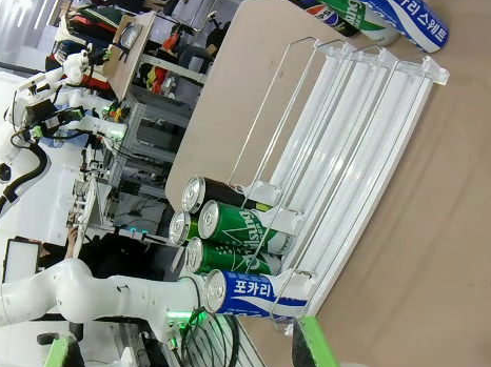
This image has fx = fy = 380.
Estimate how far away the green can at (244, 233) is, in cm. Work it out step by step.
True span ≈ 5.2 cm
Endpoints: (241, 248), (251, 210)
Span in pixels = √((251 − 241)² + (248 − 210)²) = 39 px
Depth = focal length × true span ÷ span in pixels = 380 × 5.2 ÷ 39 = 50.7 cm
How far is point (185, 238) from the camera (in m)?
0.551
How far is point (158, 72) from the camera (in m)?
3.822
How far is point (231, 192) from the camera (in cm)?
55.3
